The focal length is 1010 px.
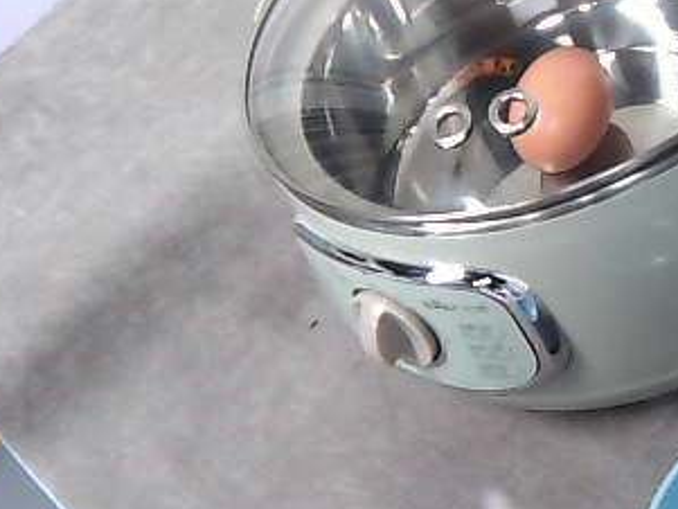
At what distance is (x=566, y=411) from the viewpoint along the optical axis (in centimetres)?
42.5

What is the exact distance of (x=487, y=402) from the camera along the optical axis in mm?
447

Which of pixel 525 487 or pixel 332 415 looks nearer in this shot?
pixel 525 487

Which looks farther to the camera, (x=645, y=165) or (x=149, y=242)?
(x=149, y=242)

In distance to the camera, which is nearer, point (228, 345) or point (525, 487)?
point (525, 487)

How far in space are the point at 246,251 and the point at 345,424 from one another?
0.493 feet

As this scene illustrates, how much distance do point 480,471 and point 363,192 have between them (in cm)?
13.3

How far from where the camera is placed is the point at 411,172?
0.493m

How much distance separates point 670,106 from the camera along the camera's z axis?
1.583ft

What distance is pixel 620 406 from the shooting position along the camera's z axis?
16.34 inches

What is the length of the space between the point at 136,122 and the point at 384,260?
16.22 inches

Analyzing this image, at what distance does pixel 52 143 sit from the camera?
0.761 metres

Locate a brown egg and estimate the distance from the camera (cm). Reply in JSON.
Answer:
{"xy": [561, 109], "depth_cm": 41.3}

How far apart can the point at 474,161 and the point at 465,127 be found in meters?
0.017

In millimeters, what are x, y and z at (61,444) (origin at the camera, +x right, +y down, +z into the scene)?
(-147, 102, 556)

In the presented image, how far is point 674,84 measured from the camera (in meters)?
0.479

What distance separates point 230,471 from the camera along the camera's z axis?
49.0 cm

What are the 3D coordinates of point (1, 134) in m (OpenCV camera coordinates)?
(-0.249, -0.088, 0.805)
